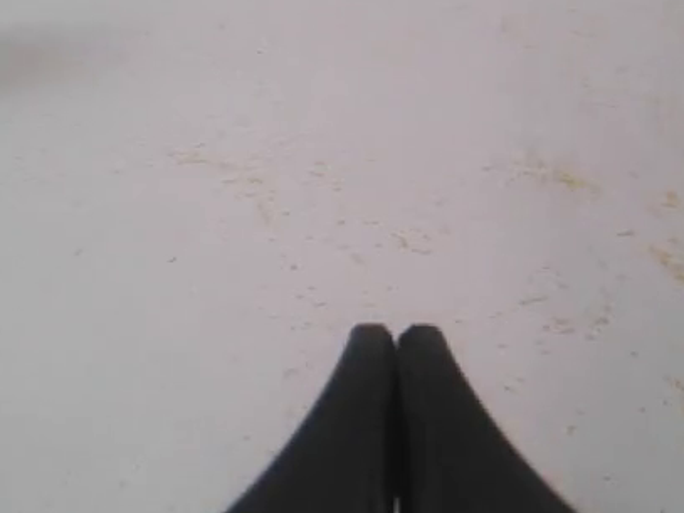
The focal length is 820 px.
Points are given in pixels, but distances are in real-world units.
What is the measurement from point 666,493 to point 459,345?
9.6 centimetres

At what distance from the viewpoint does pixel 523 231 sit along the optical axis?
1.318 feet

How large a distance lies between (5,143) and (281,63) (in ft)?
0.56

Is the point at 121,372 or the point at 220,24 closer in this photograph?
the point at 121,372

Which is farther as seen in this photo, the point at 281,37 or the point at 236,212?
the point at 281,37

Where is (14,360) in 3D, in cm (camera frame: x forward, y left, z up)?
(37.2, 14.0, -4.3)

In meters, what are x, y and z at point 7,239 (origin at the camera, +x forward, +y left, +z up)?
(0.429, 0.167, 0.009)

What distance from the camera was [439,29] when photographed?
54.6 cm

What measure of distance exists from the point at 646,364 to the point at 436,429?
0.28 metres

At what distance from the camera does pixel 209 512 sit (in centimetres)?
31.3

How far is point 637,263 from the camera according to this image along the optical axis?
0.38 metres

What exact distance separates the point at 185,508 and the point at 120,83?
30.3 centimetres

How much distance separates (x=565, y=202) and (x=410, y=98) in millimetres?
124

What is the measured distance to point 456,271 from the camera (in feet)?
1.26

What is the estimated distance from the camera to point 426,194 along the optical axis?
42.6 centimetres

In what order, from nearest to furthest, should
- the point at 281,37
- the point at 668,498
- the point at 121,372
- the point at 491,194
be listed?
the point at 668,498
the point at 121,372
the point at 491,194
the point at 281,37

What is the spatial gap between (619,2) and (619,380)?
323mm

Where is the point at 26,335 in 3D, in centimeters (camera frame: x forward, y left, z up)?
(38.2, 13.9, -3.4)

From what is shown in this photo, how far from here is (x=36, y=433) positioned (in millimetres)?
344

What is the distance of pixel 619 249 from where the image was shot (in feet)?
1.27

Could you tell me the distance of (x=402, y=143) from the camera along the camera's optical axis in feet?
1.50

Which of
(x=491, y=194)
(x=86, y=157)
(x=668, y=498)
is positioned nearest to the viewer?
(x=668, y=498)

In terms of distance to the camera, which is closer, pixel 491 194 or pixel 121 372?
pixel 121 372
